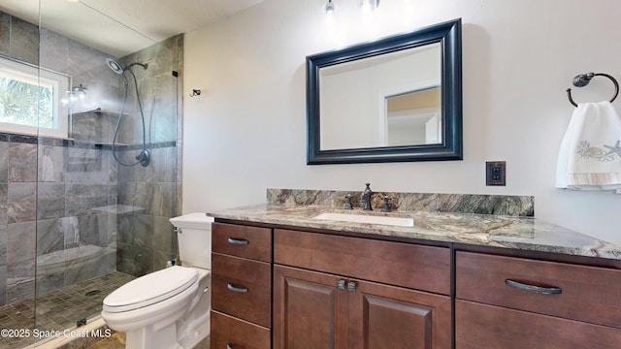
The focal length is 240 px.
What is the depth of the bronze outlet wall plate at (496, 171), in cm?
119.8
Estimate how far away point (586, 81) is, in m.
1.028
